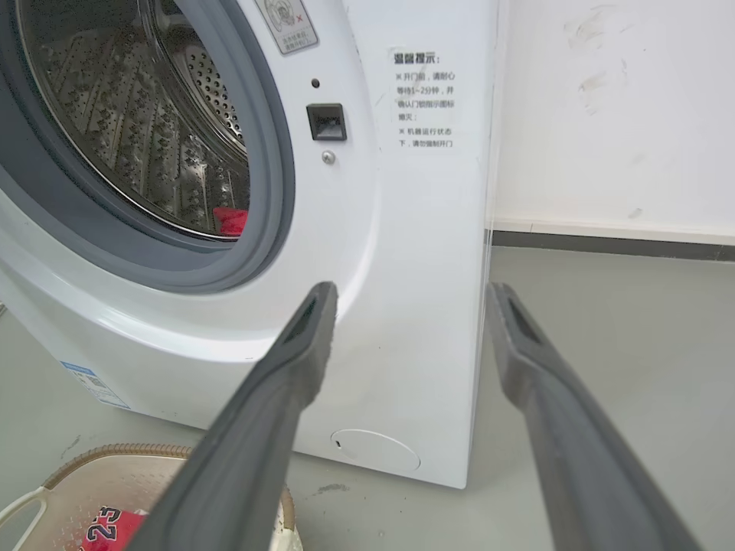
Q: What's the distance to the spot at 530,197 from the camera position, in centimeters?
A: Looks like 81.8cm.
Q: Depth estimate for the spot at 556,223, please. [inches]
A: Maybe 32.5in.
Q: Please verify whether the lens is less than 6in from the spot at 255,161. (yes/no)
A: No
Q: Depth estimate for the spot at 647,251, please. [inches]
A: That's 30.9in.
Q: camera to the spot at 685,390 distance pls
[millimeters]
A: Close to 541mm.
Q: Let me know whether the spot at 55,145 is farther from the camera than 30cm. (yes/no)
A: Yes
